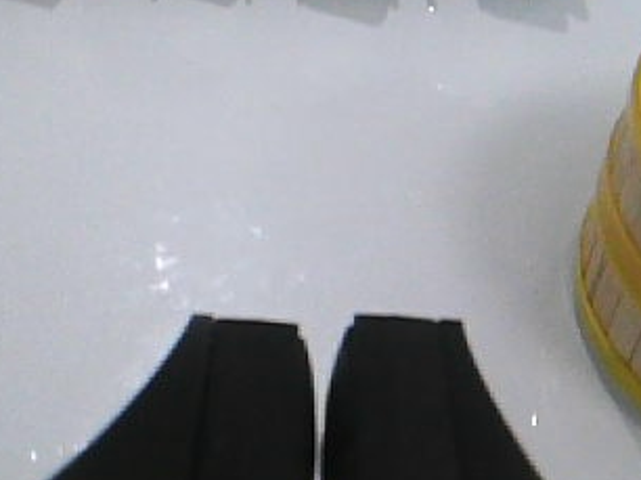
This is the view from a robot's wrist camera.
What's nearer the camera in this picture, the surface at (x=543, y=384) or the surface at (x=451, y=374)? surface at (x=451, y=374)
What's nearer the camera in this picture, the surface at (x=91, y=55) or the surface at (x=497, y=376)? surface at (x=497, y=376)
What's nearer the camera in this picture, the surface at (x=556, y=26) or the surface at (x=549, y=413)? surface at (x=549, y=413)
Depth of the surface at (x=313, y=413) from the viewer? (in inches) 3.9
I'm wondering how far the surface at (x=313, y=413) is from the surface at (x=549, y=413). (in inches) 15.3
